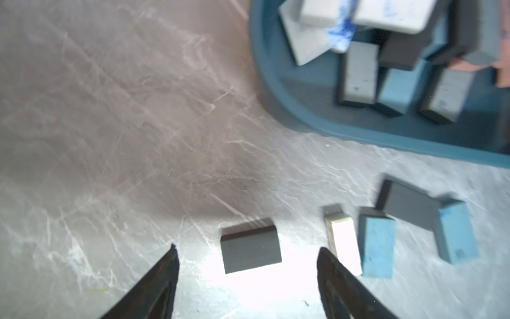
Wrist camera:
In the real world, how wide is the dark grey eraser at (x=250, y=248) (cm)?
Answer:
approx. 2.9 centimeters
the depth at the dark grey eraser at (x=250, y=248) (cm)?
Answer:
approx. 14.0 centimeters
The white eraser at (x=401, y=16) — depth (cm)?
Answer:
approx. 11.8 centimeters
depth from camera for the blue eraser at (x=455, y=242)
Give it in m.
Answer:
approx. 0.144 meters
